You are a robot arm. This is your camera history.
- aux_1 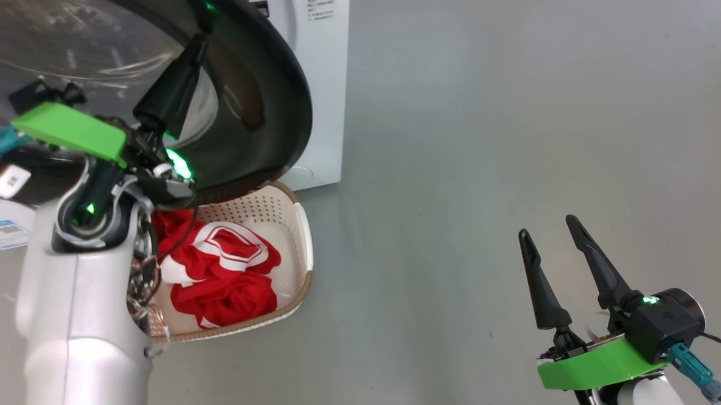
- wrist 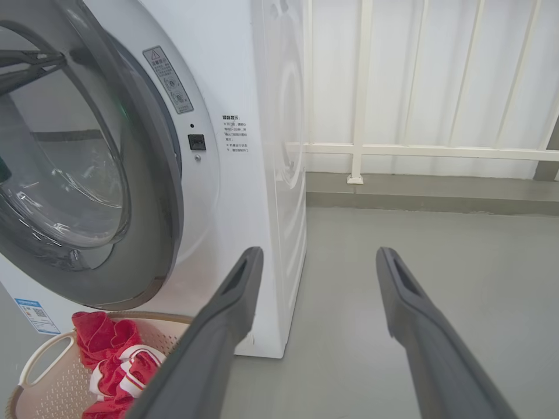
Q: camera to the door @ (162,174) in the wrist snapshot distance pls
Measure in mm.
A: 309
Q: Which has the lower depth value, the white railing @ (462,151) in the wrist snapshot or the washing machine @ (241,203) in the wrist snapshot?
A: washing machine
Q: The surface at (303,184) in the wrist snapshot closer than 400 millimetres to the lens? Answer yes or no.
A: No
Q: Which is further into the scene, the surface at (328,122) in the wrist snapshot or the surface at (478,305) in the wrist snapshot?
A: surface at (328,122) in the wrist snapshot
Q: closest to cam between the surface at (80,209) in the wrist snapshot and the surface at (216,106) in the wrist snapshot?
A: surface at (216,106) in the wrist snapshot
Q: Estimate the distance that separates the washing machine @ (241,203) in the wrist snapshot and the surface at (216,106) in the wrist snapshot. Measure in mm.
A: 129
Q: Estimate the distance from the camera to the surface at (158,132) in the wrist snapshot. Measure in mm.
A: 298
